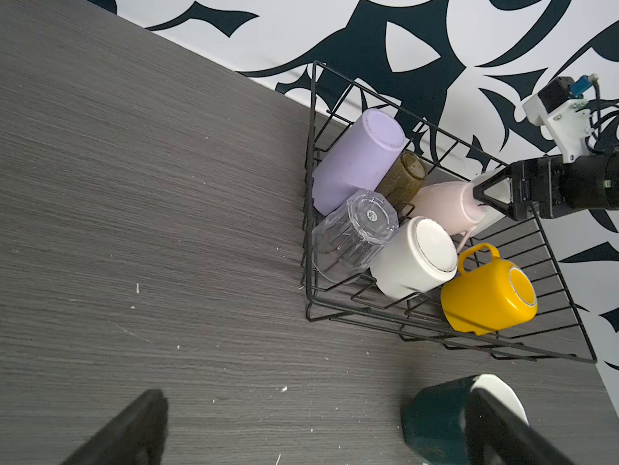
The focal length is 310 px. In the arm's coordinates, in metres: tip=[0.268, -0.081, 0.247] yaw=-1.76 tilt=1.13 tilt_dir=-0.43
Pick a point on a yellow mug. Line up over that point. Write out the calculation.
Yellow mug: pixel (490, 300)
Spot straight below the gripper: (185, 445)
Offset right in the picture ≈ 0.331 m
Offset up in the picture ≈ 0.147 m
Picture right, in the arm's axes = (cos(yaw), sin(yaw)) = (cos(-1.76), sin(-1.76)) = (-0.188, -0.982)
Picture up, in the arm's axes = (-sin(yaw), cos(yaw)) = (0.982, -0.188)
Move = offset right · picture right + offset up · picture up = 0.331 · (-0.188, -0.982) + 0.147 · (0.982, -0.188) = (0.082, -0.353) m
Target = tip + move = (0.268, -0.081) + (0.082, -0.353) = (0.350, -0.434) m
Distance to move = √(0.082² + (-0.353)²) = 0.362 m
Lined up to begin with (within 0.02 m)? 0.362 ≥ 0.02, so no
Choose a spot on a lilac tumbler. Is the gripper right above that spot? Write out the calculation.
Lilac tumbler: pixel (354, 166)
Spot straight below the gripper: (185, 445)
Offset right in the picture ≈ 0.119 m
Offset up in the picture ≈ 0.258 m
Picture right, in the arm's axes = (cos(yaw), sin(yaw)) = (cos(-1.76), sin(-1.76)) = (-0.188, -0.982)
Picture up, in the arm's axes = (-sin(yaw), cos(yaw)) = (0.982, -0.188)
Move = offset right · picture right + offset up · picture up = 0.119 · (-0.188, -0.982) + 0.258 · (0.982, -0.188) = (0.231, -0.165) m
Target = tip + move = (0.268, -0.081) + (0.231, -0.165) = (0.499, -0.246) m
Distance to move = √(0.231² + (-0.165)²) = 0.284 m
Lined up (within 0.02 m)? 0.284 ≥ 0.02, so no
